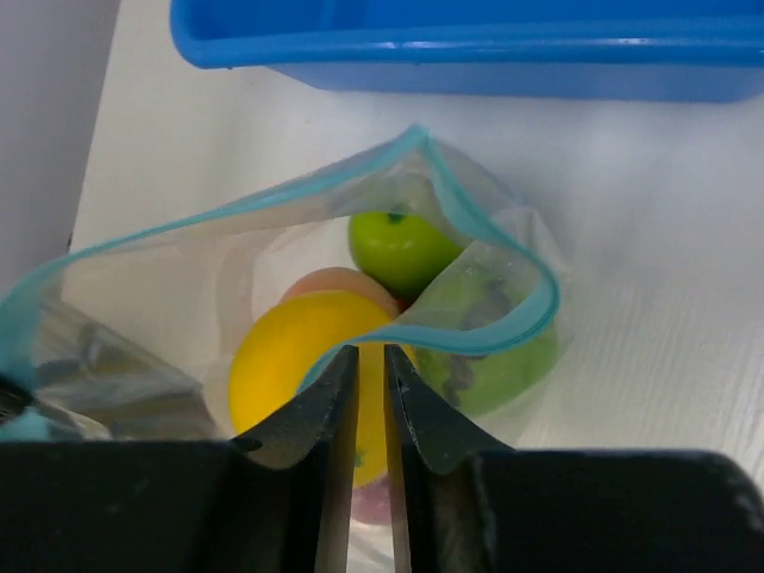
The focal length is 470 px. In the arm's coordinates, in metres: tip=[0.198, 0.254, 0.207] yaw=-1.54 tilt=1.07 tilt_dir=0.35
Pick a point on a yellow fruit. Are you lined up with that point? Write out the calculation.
Yellow fruit: pixel (303, 327)
Where the gripper would land if lowered vertically: (381, 353)
Offset right in the image ~ -0.035 m
Offset up in the image ~ 0.009 m
Image right, in the arm's axes = (cos(yaw), sin(yaw)) = (cos(-1.54), sin(-1.54)) = (0.031, -1.000)
Image up, in the arm's axes = (-sin(yaw), cos(yaw)) = (1.000, 0.031)
Move = offset right * image right + offset up * image up = -0.035 * (0.031, -1.000) + 0.009 * (1.000, 0.031) = (0.008, 0.035) m
New position = tip + move = (0.198, 0.254) + (0.008, 0.035) = (0.206, 0.289) m
Length of the move = sqrt(0.008**2 + 0.035**2) = 0.036 m
Lined up (within 0.02 m)? 0.036 >= 0.02, so no
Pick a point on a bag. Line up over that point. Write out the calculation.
Bag: pixel (197, 291)
Where the gripper would land if lowered vertically: (381, 353)
Offset right in the image ~ -0.313 m
Offset up in the image ~ 0.054 m
Image right, in the arm's axes = (cos(yaw), sin(yaw)) = (cos(-1.54), sin(-1.54)) = (0.031, -1.000)
Image up, in the arm's axes = (-sin(yaw), cos(yaw)) = (1.000, 0.031)
Move = offset right * image right + offset up * image up = -0.313 * (0.031, -1.000) + 0.054 * (1.000, 0.031) = (0.044, 0.315) m
New position = tip + move = (0.198, 0.254) + (0.044, 0.315) = (0.242, 0.569) m
Length of the move = sqrt(0.044**2 + 0.315**2) = 0.318 m
Lined up to begin with (within 0.02 m)? 0.318 >= 0.02, so no
